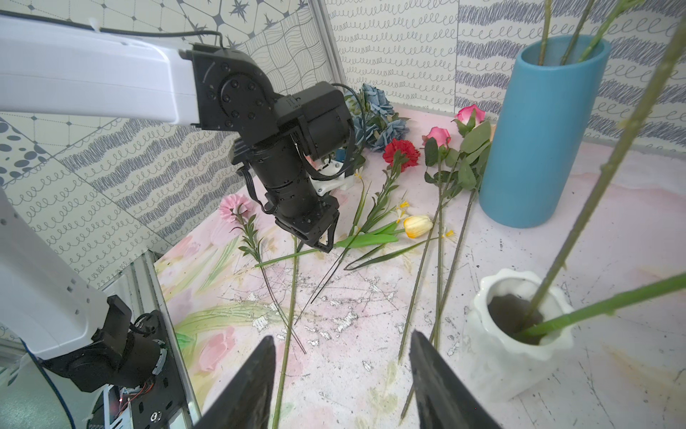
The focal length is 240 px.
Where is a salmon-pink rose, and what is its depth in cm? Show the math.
Location: (439, 133)
Edge pixels: (422, 135), (450, 137)
Size in pixels = √((450 − 422)² + (137 − 135)²) = 28 px
Actual size ≈ 5.4 cm
Distance from the camera = focal length × actual size ÷ size in pixels = 240 × 5.4 ÷ 28 = 46.3 cm
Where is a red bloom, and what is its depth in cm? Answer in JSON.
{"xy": [398, 145], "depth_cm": 49.4}
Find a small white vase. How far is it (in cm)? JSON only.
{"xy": [501, 365], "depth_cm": 15.8}
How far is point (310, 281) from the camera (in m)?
0.415
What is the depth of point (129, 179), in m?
0.536
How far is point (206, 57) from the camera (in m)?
0.187
